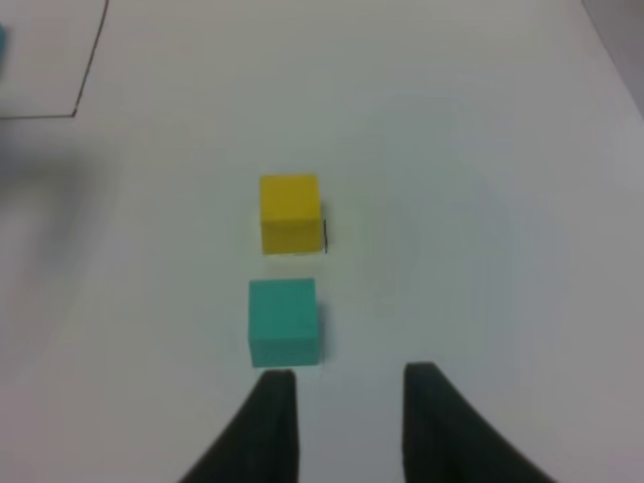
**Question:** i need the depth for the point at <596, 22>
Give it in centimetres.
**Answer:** Approx. 61.3 centimetres

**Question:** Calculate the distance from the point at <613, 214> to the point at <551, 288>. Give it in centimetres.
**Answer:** Approx. 9.1 centimetres

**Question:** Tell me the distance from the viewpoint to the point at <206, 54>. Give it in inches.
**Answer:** Approx. 22.2 inches

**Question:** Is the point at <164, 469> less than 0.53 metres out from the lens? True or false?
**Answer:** True

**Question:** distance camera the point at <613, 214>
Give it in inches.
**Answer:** Approx. 18.3 inches

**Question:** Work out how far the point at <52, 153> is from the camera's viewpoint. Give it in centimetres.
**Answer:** Approx. 47.9 centimetres

